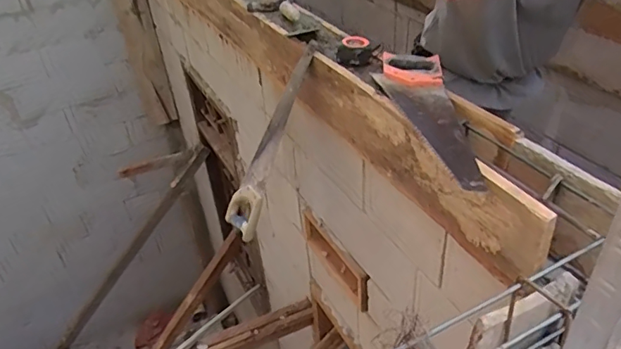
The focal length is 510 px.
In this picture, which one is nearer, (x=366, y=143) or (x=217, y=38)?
(x=366, y=143)

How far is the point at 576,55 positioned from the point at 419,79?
0.901 metres

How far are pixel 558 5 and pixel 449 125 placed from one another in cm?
48.9

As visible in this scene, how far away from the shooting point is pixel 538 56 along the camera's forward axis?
3.937ft

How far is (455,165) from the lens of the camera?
0.776m

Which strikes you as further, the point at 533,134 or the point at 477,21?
the point at 533,134

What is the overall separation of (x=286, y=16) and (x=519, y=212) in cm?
86.5

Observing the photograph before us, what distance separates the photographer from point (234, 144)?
2216mm

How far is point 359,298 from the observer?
1459 mm

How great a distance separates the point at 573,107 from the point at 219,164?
73.70 inches

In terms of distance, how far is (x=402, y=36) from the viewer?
245.0 centimetres

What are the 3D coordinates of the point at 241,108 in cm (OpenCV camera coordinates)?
(-27.1, -26.0, 199.9)

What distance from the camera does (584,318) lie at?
1.506ft

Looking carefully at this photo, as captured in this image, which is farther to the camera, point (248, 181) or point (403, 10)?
point (403, 10)

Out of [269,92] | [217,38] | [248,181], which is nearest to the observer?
[248,181]

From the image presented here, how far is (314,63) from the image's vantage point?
3.768 feet

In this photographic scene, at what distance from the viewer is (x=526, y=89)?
4.211 ft

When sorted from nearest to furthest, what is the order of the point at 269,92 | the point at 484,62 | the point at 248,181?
the point at 484,62, the point at 248,181, the point at 269,92

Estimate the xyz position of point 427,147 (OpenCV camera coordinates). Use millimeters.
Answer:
(199, -46, 858)

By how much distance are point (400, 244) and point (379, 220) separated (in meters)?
0.072

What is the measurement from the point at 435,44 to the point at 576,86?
2.262 feet

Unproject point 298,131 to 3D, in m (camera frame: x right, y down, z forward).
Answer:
(-0.033, -0.125, 1.459)

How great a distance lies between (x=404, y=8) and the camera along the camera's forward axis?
93.01 inches
